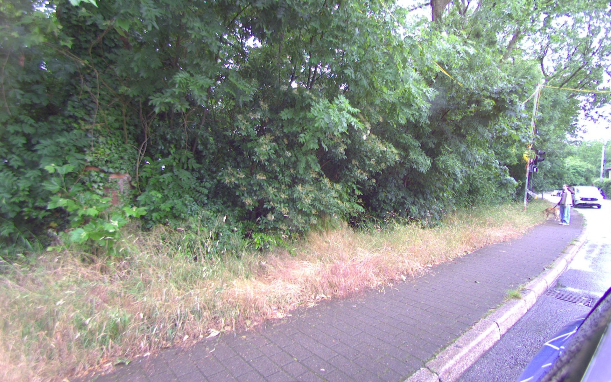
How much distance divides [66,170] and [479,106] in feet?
26.1

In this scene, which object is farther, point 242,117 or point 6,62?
point 242,117

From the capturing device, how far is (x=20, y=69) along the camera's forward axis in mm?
3434

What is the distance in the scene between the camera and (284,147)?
5501 mm

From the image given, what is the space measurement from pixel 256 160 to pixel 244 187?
0.48 metres

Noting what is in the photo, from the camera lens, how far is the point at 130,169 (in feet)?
13.9

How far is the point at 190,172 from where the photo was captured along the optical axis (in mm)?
4650

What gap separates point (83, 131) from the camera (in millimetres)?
3818

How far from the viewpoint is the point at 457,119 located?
7.90 meters

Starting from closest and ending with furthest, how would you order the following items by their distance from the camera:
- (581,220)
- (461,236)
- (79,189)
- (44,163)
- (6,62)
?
(6,62) < (44,163) < (79,189) < (461,236) < (581,220)

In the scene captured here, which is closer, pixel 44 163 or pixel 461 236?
pixel 44 163

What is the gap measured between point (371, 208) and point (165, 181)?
5484 mm

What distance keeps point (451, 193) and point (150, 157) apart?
9.22 meters

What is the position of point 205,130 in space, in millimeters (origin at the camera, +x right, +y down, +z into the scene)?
(-1393, -793, 4586)

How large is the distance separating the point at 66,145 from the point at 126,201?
0.94 meters

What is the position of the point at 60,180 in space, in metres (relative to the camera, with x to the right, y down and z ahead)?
(-2.73, -0.08, 3.57)

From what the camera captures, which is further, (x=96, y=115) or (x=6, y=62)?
(x=96, y=115)

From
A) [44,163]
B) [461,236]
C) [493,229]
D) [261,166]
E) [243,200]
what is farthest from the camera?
[493,229]

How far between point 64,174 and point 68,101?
2.81 ft

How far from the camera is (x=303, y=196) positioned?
5394 millimetres

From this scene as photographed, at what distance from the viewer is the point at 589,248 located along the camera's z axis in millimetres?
8201

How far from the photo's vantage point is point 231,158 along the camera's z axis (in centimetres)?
485

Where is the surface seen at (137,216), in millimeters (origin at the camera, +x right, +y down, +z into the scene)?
(-2201, 373, 4248)
